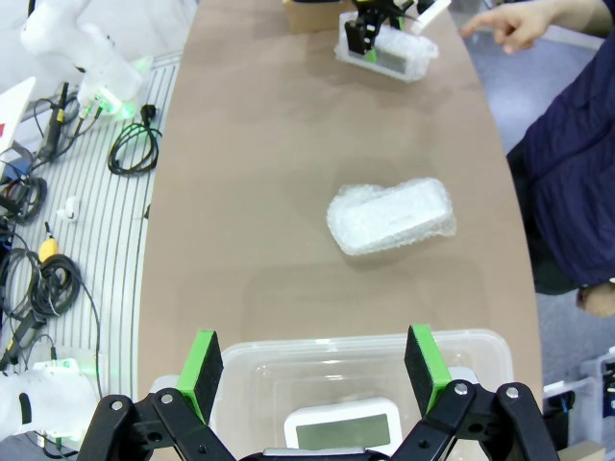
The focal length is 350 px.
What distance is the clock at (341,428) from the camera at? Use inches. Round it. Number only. 14
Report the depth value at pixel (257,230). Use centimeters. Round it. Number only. 52
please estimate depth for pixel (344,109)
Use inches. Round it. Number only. 22
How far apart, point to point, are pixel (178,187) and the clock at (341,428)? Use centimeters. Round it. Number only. 45
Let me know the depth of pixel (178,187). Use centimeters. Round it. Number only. 56
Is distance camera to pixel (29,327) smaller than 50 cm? No.
